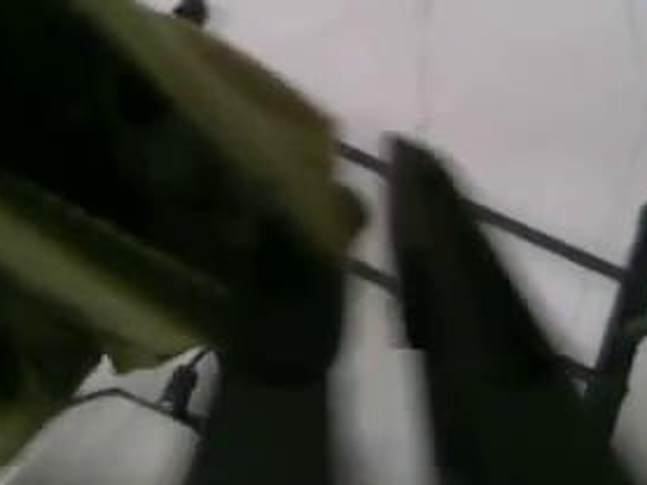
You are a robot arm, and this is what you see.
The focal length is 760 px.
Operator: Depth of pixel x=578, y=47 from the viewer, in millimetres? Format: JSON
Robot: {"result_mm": 1119}
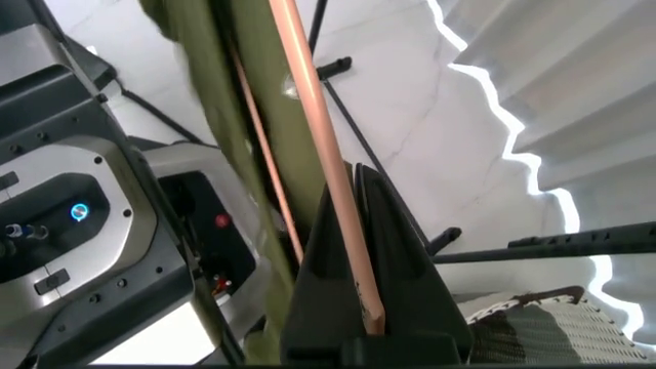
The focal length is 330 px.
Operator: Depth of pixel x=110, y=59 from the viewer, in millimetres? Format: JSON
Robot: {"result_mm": 1036}
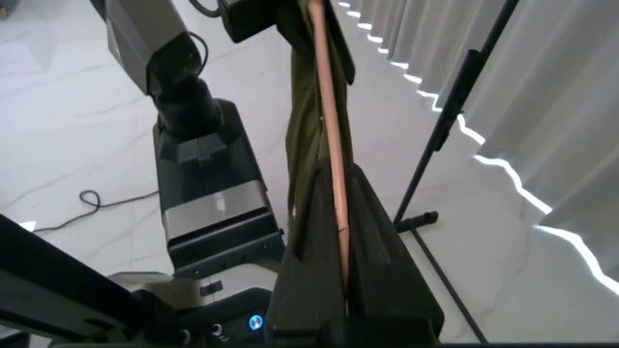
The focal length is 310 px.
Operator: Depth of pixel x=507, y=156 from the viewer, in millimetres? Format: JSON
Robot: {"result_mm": 1434}
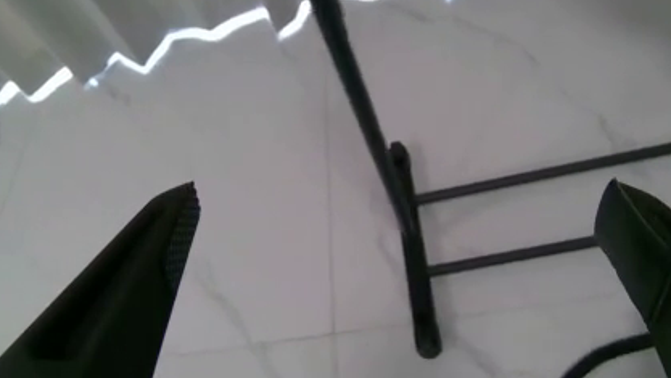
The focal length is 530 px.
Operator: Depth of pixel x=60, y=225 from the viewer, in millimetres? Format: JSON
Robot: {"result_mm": 1169}
